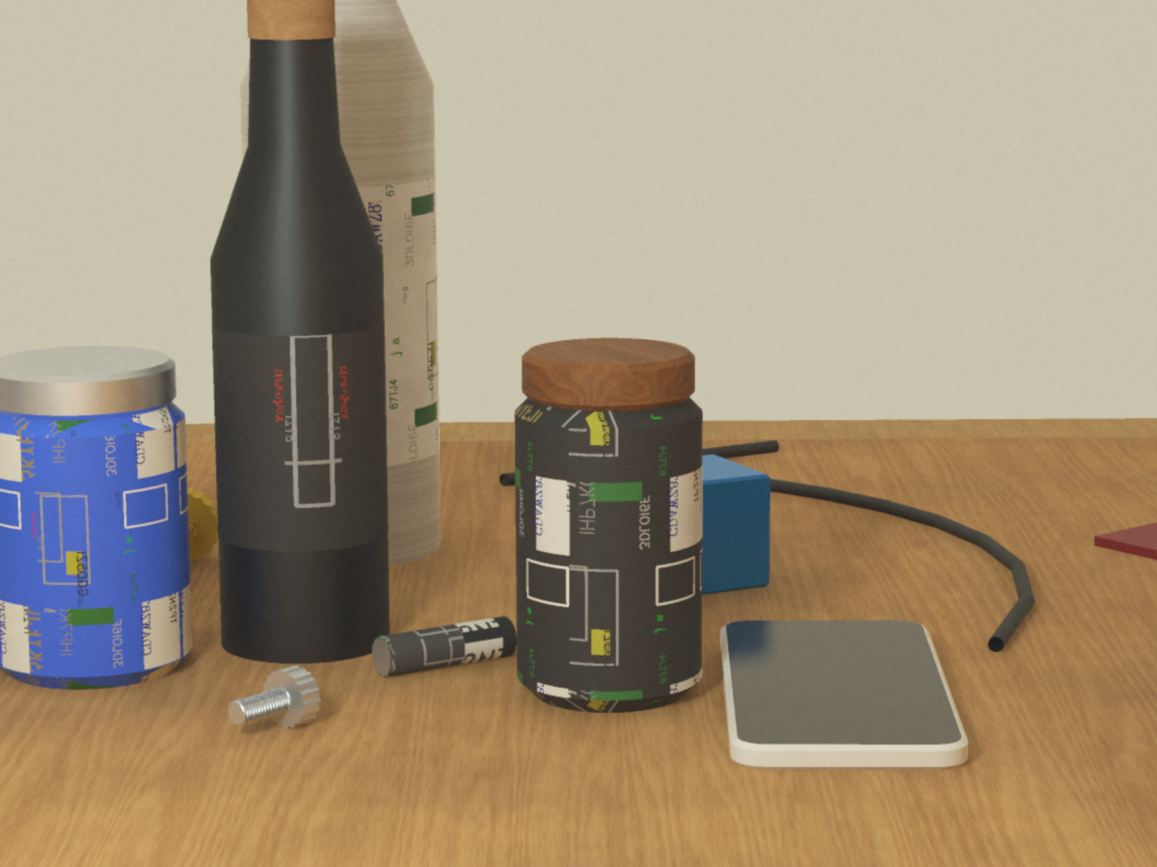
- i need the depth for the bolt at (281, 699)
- about 954 millimeters
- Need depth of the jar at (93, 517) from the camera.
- about 989 millimeters
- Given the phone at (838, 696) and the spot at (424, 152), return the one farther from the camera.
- the spot at (424, 152)
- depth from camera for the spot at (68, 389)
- about 983 millimeters
